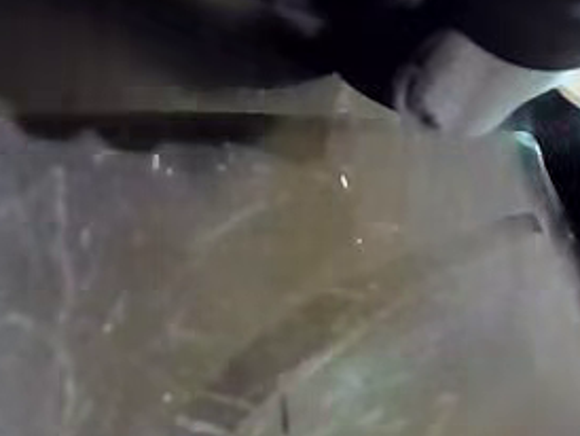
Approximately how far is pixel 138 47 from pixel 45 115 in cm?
1.7

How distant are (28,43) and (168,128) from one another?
0.023 m

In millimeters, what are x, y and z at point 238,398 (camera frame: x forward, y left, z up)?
(98, 8, -26)

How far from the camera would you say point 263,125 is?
104 millimetres

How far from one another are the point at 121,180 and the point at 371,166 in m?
0.044

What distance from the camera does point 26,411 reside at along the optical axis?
0.081m

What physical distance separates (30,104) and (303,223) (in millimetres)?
46

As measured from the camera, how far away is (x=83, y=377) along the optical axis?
0.086m

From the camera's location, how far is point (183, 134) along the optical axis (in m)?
0.098

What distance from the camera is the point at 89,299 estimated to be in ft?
0.288

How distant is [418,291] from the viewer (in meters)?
0.118

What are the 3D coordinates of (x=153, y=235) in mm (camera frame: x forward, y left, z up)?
(94, 20, -3)

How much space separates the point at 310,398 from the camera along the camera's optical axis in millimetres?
105

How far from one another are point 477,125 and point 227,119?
36 mm

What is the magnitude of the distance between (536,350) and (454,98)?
63 mm

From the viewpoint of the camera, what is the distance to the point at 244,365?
0.100 m

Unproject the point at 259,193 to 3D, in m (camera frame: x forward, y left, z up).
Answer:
(0.103, 0.005, 0.004)

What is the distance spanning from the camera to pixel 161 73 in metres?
0.095
